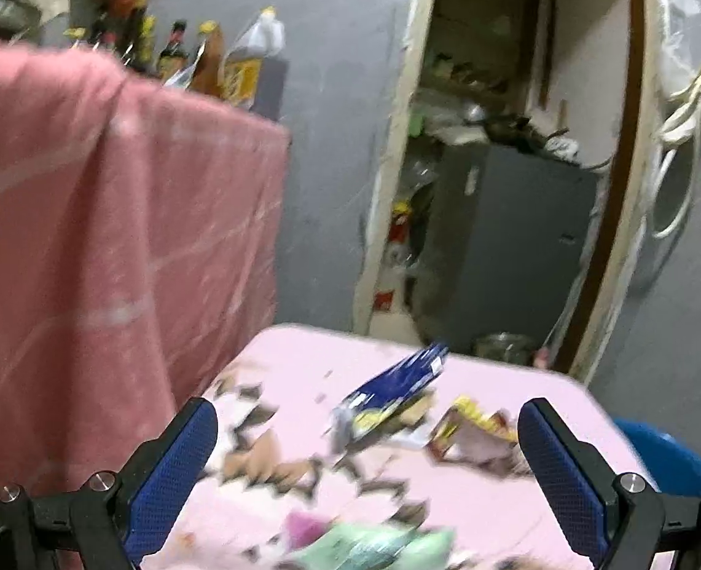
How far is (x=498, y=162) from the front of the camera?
113.5 centimetres

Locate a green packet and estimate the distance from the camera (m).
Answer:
(381,552), 0.166 m

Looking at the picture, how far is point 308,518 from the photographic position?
186mm

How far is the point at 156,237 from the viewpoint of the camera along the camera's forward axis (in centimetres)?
26.1

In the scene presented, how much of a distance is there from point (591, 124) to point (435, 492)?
1.619 metres

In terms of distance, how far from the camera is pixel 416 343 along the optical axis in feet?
5.146

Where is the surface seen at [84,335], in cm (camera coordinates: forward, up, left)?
(17.7, -2.8, 15.5)

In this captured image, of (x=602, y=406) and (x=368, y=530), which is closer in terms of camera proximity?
(x=368, y=530)

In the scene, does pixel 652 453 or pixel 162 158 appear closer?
pixel 162 158

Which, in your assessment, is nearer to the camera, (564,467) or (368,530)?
(564,467)

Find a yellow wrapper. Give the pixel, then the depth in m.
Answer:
[476, 426], 0.271 m

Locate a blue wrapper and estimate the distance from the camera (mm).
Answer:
(399, 380), 329 mm

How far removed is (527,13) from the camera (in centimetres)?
163.5

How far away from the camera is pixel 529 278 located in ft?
4.188

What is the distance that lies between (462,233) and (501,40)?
4.716 ft

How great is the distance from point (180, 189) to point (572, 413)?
0.478 metres

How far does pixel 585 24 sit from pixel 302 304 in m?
1.810

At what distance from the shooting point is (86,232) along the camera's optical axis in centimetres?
16.6

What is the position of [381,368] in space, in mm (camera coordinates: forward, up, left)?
(422, -95, -35)

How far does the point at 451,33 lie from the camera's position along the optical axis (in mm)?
1769
